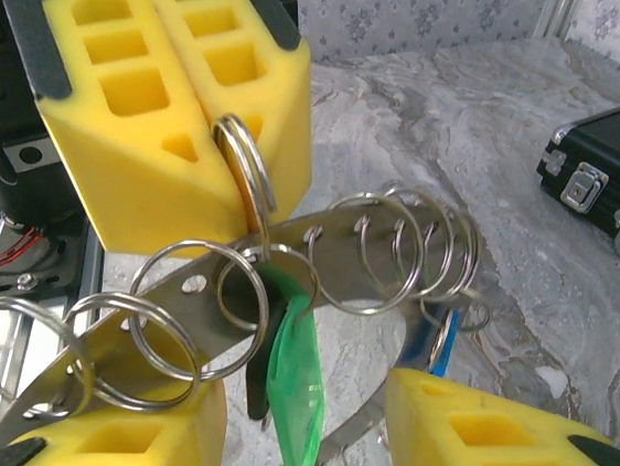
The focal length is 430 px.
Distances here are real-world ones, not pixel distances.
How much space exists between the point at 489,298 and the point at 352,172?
7.24 inches

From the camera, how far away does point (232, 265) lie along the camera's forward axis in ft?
0.232

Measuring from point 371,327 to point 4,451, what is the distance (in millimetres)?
268

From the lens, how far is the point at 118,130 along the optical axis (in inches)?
2.68

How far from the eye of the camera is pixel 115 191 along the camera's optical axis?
7.3cm

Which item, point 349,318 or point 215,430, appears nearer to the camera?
point 215,430

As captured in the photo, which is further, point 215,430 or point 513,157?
point 513,157

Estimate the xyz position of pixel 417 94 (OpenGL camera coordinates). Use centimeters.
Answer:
(14.2, 18.3, -56.9)

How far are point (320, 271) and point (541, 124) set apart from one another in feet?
1.747

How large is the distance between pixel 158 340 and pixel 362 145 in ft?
1.420

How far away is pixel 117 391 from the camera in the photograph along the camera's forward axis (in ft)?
0.240

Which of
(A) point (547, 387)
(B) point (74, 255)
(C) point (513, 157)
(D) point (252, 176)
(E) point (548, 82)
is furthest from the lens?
(E) point (548, 82)

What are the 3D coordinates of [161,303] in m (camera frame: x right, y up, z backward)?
(-0.024, -0.012, -0.070)

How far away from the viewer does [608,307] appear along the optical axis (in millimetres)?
326

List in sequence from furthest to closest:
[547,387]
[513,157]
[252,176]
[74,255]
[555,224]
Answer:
[513,157] → [555,224] → [74,255] → [547,387] → [252,176]

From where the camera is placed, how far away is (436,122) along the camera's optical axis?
1.698 ft

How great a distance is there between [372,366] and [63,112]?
0.260 meters

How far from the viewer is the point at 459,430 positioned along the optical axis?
72 mm

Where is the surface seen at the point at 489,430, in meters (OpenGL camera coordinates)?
(0.030, -0.033, -0.073)

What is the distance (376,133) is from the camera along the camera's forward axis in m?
0.500

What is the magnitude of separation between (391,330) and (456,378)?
5.2 cm

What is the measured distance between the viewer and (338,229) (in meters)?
0.082

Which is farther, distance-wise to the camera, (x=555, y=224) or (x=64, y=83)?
(x=555, y=224)
